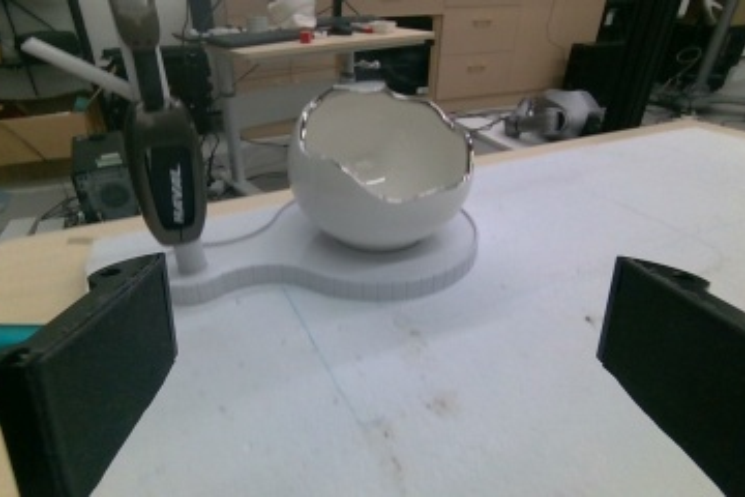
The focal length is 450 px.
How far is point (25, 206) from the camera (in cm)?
192.0
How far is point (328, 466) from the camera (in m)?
0.203
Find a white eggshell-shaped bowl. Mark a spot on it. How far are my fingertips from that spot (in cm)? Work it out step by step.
Where the fingertips would meet: at (380, 278), depth ≈ 11.4 cm
White eggshell-shaped bowl: at (379, 150), depth ≈ 37.1 cm
Forward = object depth - fingertip depth = 37.1 - 11.4 = 25.7 cm
Right of the fingertips ≈ 2.2 cm
Down from the fingertips ≈ -8.9 cm
Distance = √(forward² + right² + down²) = √(25.7² + 2.2² + (-8.9)²) = 27.3 cm
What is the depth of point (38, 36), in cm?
233.3
